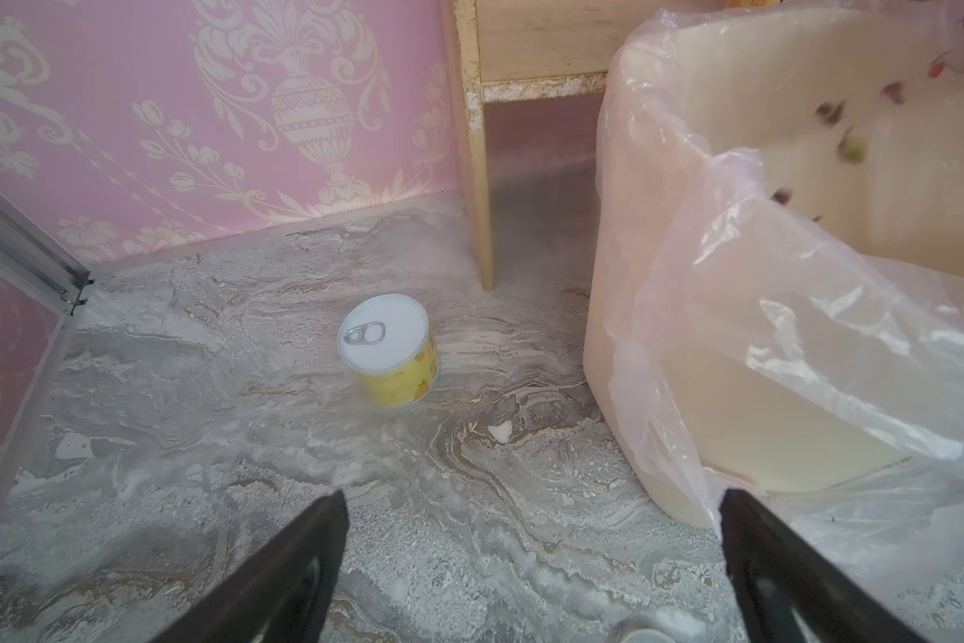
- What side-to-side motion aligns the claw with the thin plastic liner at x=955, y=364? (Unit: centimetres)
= right by 9.9
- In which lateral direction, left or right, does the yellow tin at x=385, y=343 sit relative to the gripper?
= left
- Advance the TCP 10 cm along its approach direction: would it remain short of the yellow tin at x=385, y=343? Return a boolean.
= true
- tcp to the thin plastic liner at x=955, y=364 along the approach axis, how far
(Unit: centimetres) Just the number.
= 1.2
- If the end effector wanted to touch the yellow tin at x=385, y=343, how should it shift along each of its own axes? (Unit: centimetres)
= left by 12.3, down by 9.6, forward by 20.9
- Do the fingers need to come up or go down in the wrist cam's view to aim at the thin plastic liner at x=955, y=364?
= up
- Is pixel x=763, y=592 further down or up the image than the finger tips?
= down
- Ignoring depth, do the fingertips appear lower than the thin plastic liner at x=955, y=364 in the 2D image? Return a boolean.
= true
